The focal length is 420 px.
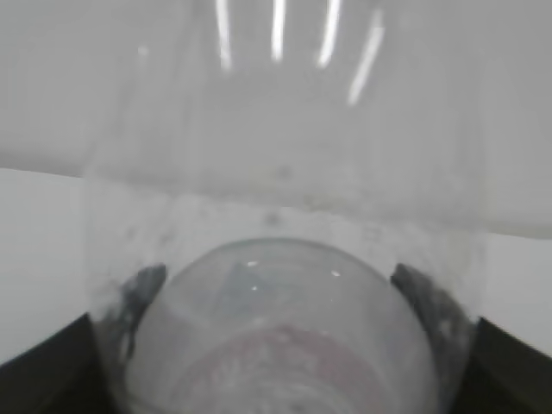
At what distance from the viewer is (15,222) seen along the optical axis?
302mm

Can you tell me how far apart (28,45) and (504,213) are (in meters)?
0.364

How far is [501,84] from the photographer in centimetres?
25.6

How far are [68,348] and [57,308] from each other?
19.3cm

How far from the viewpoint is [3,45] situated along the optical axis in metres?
0.309

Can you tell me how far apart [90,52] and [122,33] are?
1.10 inches

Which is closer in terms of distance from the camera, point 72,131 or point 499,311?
point 499,311

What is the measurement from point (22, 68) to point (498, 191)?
0.358 metres

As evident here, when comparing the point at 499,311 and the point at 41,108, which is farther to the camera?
the point at 41,108

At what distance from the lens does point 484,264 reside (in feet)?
0.898

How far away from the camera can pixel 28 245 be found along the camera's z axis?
0.929ft

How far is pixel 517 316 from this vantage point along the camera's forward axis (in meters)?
0.242

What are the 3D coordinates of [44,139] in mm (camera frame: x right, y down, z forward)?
(-196, -44, 358)

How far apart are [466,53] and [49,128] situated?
0.315 meters

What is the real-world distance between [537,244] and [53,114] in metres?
0.371

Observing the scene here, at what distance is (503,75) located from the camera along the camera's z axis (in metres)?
0.253

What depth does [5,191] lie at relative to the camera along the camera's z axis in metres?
0.328

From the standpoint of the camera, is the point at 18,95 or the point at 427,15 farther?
the point at 18,95

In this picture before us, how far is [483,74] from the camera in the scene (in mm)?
255

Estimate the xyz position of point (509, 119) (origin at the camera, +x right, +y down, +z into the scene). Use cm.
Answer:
(14.5, -4.5, 26.8)

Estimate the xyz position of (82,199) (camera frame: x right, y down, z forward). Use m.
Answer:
(-0.149, 0.006, 0.324)
